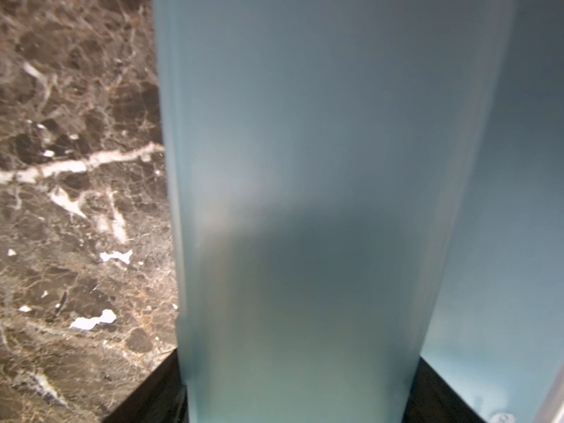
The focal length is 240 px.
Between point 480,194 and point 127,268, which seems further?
point 127,268

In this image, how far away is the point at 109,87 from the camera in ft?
0.361

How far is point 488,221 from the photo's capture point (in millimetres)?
104

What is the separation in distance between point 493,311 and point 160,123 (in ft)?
0.596

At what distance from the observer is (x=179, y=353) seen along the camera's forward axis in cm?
8.3

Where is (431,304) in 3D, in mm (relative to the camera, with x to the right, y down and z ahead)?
(76, 44, 116)

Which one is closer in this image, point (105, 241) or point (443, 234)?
point (443, 234)

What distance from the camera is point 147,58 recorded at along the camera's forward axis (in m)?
0.105

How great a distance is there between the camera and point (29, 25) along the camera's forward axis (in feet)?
0.352

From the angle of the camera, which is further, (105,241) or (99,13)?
(105,241)

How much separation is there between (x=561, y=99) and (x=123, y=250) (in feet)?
0.680

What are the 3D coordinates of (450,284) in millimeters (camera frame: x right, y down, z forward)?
(83, 34, 113)

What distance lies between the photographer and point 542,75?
0.294 feet

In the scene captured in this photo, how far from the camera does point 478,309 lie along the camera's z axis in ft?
0.374

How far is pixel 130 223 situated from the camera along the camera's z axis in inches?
4.90

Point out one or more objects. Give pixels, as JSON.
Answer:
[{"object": "light blue case", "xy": [303, 183]}]

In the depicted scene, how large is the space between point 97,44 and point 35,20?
0.027 m
